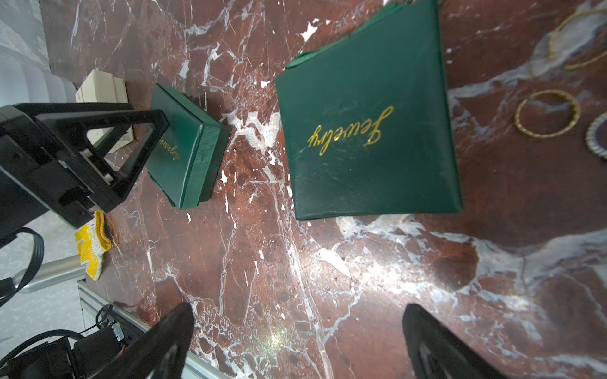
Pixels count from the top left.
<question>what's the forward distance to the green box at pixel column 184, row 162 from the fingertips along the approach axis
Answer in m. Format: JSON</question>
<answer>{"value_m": 0.123}</answer>
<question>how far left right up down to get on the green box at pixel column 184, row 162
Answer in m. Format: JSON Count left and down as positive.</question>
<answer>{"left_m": 0.104, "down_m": -0.021}</answer>
